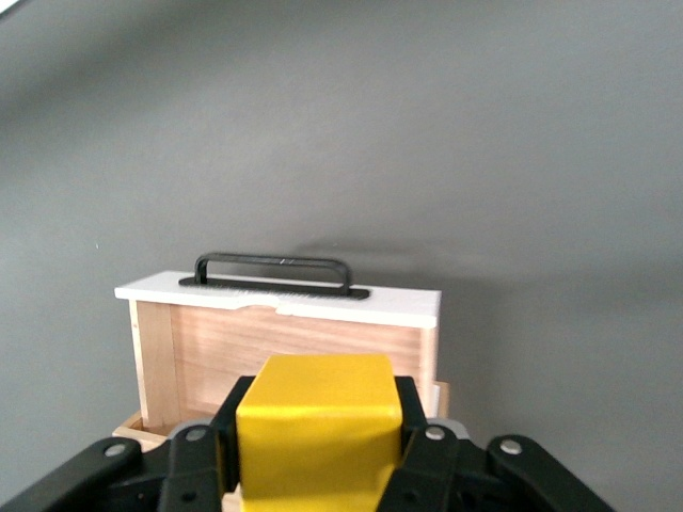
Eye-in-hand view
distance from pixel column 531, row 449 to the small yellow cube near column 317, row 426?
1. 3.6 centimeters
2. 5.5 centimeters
2
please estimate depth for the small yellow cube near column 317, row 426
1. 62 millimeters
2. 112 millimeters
2
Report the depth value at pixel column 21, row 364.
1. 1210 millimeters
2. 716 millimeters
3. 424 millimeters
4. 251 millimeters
2
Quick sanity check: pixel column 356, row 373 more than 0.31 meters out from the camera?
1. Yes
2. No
2
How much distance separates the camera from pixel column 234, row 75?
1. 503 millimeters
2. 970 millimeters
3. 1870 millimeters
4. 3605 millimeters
1
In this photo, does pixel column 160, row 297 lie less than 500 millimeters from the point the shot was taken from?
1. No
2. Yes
2
